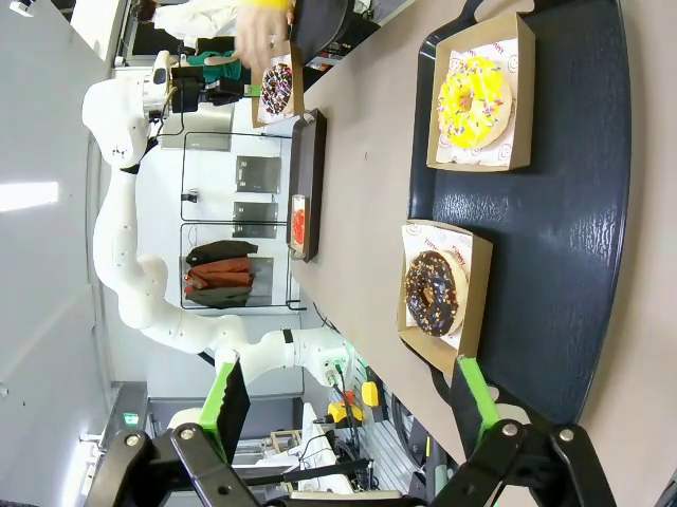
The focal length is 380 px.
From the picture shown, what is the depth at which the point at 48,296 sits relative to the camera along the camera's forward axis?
256.8 centimetres

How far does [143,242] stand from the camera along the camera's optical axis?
13.199 ft

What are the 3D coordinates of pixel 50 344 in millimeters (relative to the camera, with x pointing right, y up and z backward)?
(-2454, -707, -2552)

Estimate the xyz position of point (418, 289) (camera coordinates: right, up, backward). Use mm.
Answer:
(88, -32, -423)

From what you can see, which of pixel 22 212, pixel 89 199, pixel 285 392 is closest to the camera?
pixel 22 212

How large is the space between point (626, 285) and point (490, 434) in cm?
20.7

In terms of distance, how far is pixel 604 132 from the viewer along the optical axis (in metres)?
0.223

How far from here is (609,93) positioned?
21.2cm

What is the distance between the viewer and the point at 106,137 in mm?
596

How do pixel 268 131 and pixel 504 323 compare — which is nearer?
pixel 504 323

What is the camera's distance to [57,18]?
2008 millimetres

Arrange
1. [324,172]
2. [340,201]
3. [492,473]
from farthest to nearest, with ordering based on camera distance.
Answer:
[324,172] → [340,201] → [492,473]

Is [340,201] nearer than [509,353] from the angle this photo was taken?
No

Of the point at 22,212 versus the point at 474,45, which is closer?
the point at 474,45

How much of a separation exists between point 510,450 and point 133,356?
4904mm

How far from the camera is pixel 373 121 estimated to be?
622mm

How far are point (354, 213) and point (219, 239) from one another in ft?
12.785

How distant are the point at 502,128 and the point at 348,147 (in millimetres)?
481

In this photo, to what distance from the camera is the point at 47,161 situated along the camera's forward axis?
2.441m

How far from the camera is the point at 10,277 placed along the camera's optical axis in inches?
76.55

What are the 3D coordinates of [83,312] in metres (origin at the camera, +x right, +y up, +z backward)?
(-2.694, -0.530, -3.388)

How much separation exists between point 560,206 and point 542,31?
0.531ft

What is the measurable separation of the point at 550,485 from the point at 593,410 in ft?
0.691
